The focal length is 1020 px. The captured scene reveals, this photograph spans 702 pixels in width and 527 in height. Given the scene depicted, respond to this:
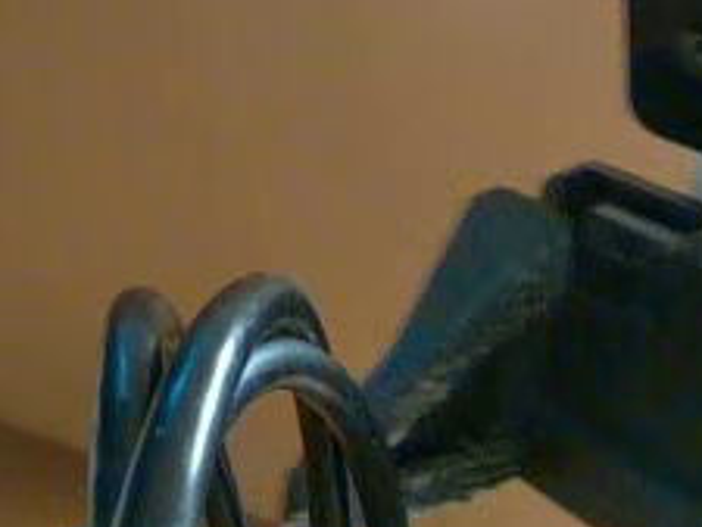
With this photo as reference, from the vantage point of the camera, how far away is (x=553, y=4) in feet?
2.649

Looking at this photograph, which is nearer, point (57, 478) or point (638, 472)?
point (638, 472)

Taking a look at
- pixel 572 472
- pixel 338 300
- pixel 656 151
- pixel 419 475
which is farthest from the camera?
pixel 338 300

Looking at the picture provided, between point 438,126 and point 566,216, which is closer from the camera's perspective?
point 566,216

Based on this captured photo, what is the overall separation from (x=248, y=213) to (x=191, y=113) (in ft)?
0.322

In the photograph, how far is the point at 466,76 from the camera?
0.828 m

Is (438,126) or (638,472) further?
(438,126)

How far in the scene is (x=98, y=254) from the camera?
0.893 m

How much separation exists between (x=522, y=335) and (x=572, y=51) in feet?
2.114

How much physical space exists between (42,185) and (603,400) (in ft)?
2.457

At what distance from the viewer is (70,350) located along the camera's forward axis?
3.013 feet

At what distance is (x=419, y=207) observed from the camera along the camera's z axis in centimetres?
85.4

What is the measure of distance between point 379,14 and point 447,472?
2.154 feet

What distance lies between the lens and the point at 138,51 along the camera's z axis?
845mm

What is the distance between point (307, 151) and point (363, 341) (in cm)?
16.9

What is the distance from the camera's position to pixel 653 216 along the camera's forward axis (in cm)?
21.5

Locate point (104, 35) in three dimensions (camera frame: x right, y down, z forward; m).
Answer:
(-0.211, -0.196, 0.845)

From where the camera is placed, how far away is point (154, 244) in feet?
2.910

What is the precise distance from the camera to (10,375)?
93.1 centimetres

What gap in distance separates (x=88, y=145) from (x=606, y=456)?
72.5cm

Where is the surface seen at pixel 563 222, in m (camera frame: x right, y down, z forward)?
(0.041, -0.008, 0.212)

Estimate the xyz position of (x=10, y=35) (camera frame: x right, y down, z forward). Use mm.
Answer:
(-299, -202, 853)

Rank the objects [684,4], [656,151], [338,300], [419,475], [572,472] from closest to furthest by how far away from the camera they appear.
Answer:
[684,4] < [419,475] < [572,472] < [656,151] < [338,300]
